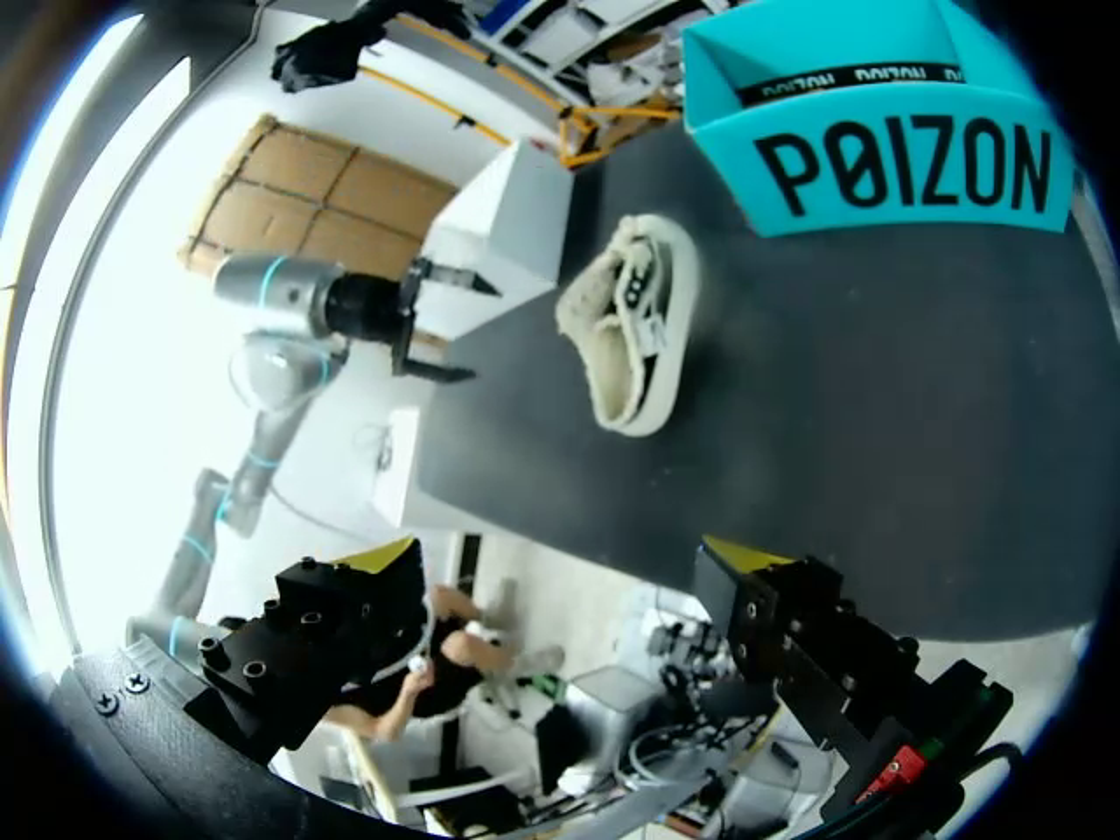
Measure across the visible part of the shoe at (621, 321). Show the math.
Physical size ≈ 14.0 cm
Edges: (556, 307), (686, 335)
Size in the image = sqrt((686 - 556)^2 + (335 - 307)^2) = 133 px
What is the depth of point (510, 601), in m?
1.594
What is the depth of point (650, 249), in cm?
35.5
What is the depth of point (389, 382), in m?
1.562
